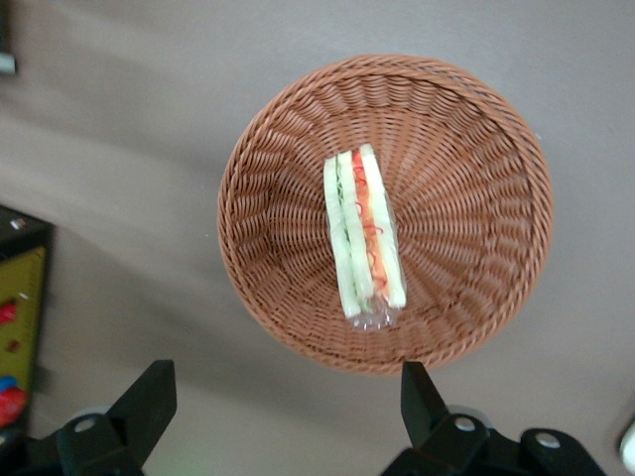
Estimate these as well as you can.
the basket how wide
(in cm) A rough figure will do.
about 29 cm
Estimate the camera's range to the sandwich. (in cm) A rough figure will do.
about 30 cm
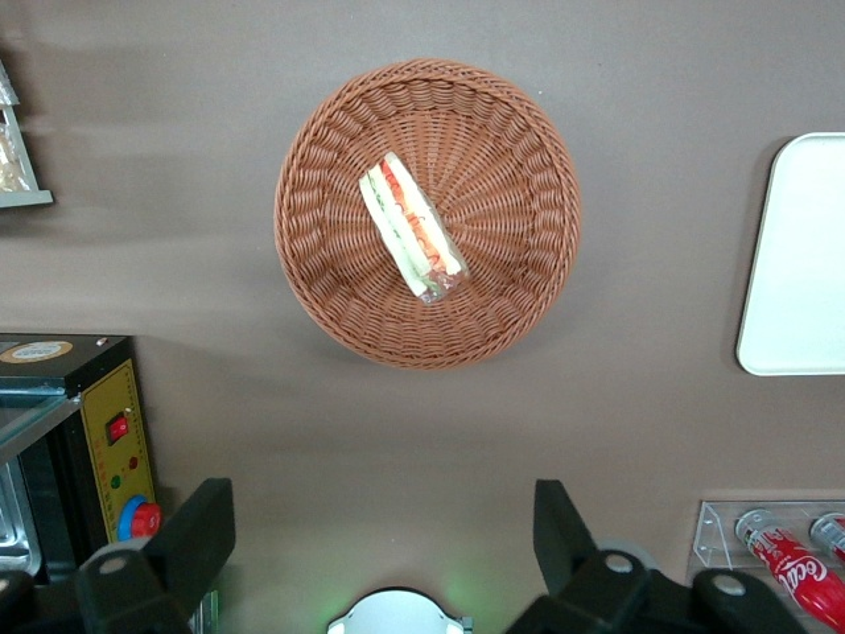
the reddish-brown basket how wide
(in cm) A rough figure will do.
about 29 cm
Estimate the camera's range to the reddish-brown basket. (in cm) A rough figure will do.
about 47 cm
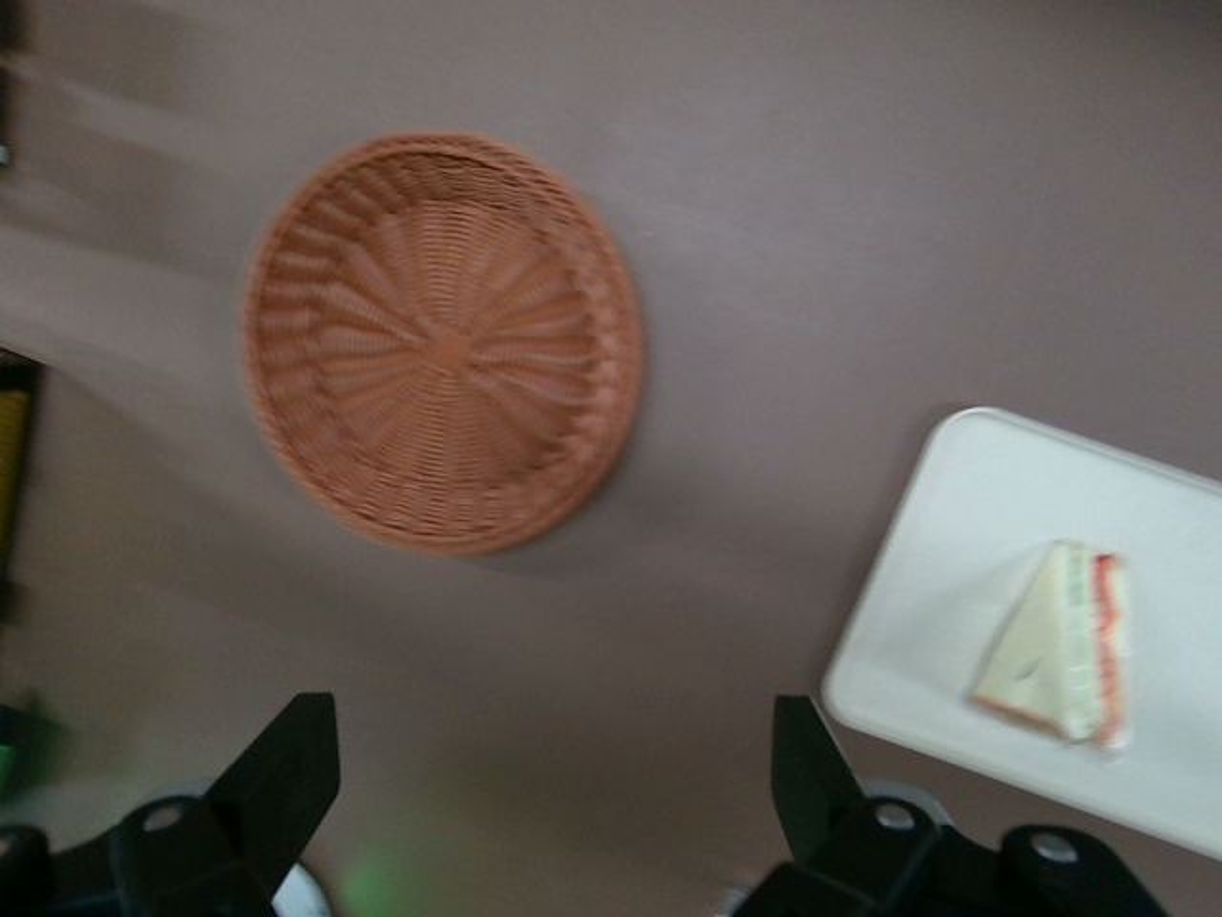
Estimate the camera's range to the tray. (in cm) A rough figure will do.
about 56 cm
